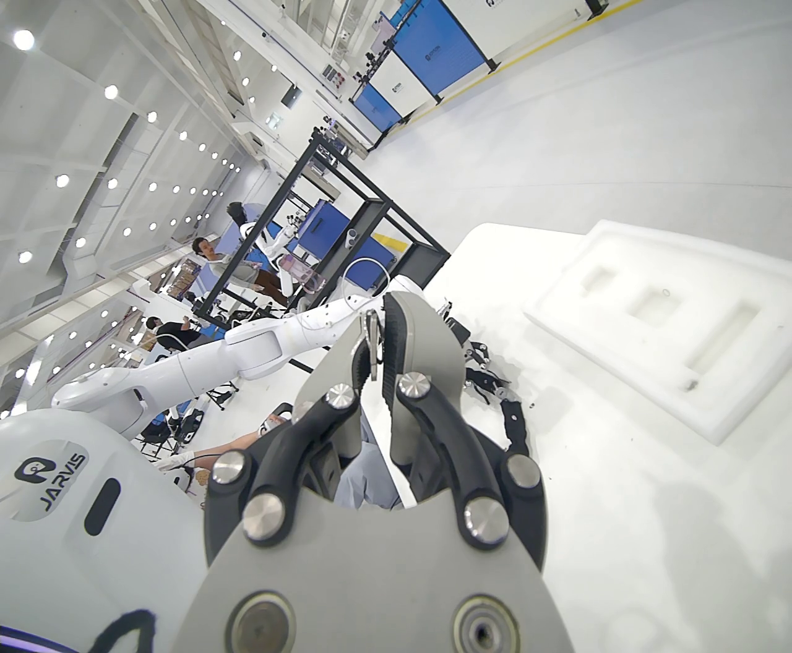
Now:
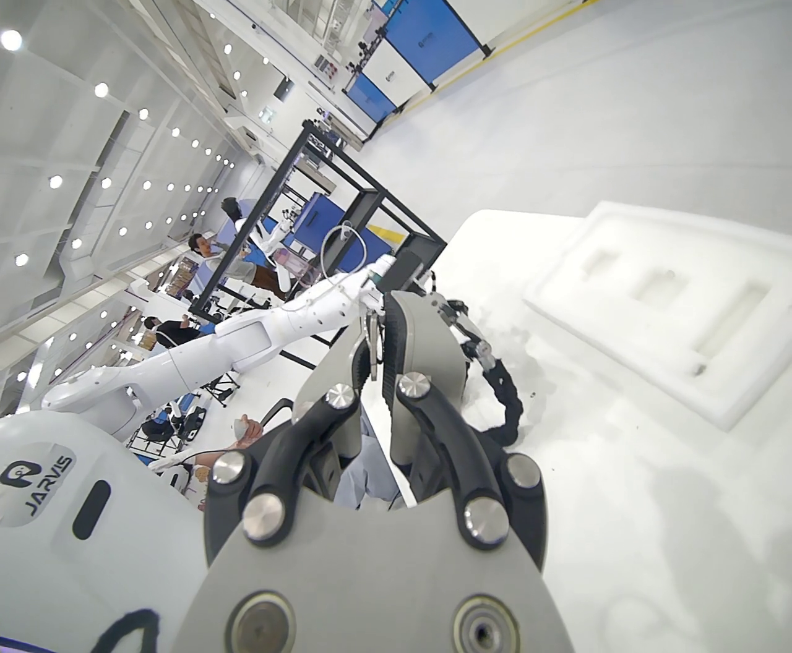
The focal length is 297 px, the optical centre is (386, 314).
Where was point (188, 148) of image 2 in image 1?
[195, 151]
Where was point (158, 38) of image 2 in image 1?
[169, 42]
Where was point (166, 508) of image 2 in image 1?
[174, 507]
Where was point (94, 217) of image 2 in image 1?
[99, 217]
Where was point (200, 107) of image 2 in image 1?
[209, 111]
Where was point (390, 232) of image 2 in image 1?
[393, 240]
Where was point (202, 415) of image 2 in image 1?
[199, 418]
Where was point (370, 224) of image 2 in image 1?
[374, 233]
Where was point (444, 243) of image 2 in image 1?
[447, 254]
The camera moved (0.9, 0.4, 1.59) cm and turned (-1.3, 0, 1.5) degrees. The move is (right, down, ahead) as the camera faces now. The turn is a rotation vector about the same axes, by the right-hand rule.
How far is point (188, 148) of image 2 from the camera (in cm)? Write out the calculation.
Same point in image 1: (195, 151)
Lens distortion: small
Corrected for the turn = (195, 151) rotated by (1.3, 0, -1.5) degrees = (188, 147)
Parallax in y = 147 − 148 = -1 px, too small to triangulate
Depth ≈ 604.9 cm
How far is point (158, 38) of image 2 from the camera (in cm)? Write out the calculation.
Same point in image 1: (169, 42)
Lens distortion: too large to triangulate
Depth ≈ 401.2 cm
